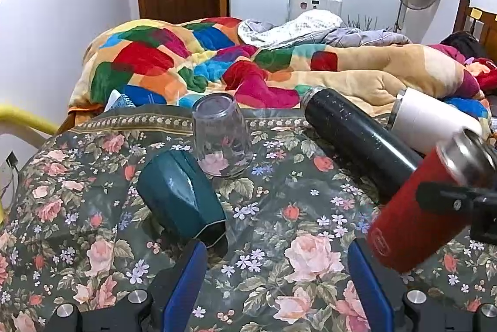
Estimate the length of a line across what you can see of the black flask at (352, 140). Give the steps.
True span ≈ 6.2 cm
Edges: (339, 154), (374, 119)
Apparent span = √((374 − 339)² + (154 − 119)²) = 49 px
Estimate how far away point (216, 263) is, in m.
0.245
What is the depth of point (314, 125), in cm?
36.0
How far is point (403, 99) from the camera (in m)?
0.326
